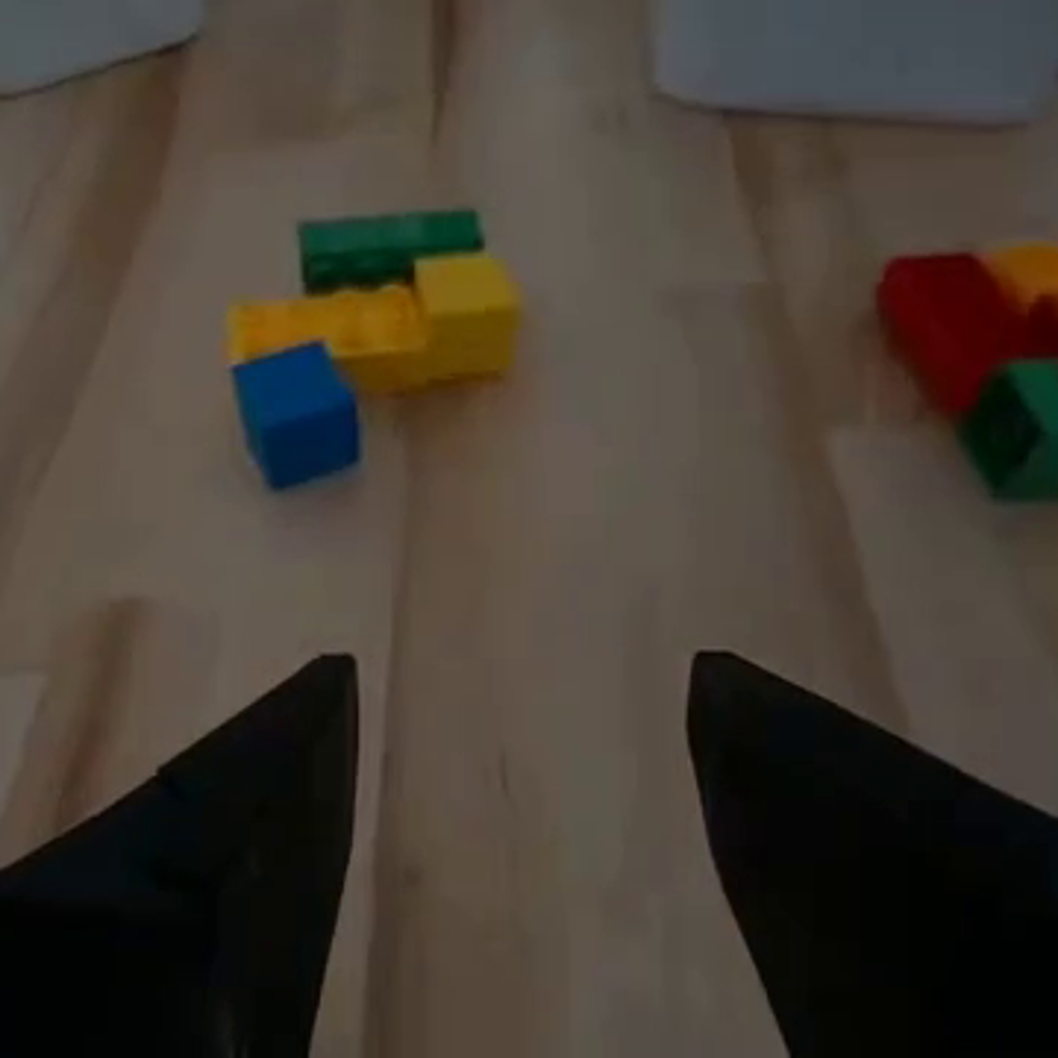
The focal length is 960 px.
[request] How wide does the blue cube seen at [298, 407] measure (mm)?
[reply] Around 33mm.
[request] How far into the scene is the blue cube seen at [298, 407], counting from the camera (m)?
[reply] Around 0.280m.
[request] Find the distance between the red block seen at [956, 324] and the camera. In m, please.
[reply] Around 0.318m.
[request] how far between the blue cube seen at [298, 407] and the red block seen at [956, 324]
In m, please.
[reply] Around 0.221m.
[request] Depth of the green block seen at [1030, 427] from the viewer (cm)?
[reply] Around 28.4cm.
